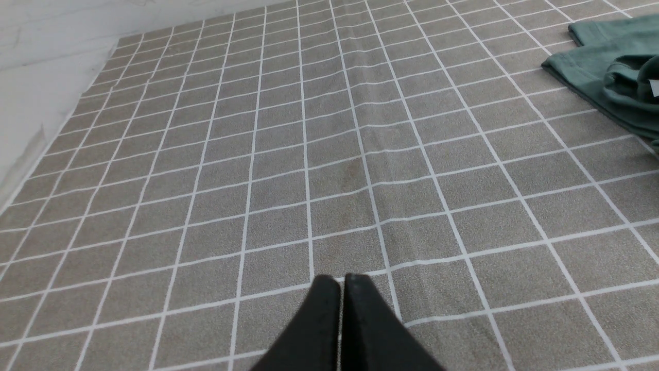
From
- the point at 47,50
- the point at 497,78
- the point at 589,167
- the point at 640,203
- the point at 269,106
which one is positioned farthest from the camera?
the point at 47,50

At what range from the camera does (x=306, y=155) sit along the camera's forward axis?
0.393 m

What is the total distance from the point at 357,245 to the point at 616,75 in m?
0.234

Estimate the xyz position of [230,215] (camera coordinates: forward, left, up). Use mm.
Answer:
(354, 77, -18)

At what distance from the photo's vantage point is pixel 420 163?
358 mm

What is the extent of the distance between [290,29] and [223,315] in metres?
0.444

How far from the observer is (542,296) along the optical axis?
9.86 inches

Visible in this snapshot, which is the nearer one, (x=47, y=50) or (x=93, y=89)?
(x=93, y=89)

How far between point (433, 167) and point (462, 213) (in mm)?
54

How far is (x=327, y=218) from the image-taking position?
330 mm

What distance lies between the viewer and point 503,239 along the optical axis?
11.21 inches

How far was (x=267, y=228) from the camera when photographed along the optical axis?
335mm

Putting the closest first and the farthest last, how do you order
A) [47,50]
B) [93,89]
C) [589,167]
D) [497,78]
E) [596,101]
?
1. [589,167]
2. [596,101]
3. [497,78]
4. [93,89]
5. [47,50]

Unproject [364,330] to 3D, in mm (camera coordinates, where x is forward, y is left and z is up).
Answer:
(87, -6, -26)

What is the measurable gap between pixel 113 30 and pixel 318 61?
1.303ft

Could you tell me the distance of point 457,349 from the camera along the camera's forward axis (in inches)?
9.33

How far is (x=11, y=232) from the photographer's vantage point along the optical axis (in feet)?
1.293

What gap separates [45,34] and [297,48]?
44.2cm

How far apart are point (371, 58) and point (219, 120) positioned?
7.00 inches

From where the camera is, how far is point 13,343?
0.988 ft

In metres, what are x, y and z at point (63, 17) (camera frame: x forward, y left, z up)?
(0.712, 0.410, 0.266)

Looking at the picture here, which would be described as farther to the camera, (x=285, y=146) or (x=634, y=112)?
(x=285, y=146)

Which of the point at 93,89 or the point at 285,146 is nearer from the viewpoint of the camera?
the point at 285,146
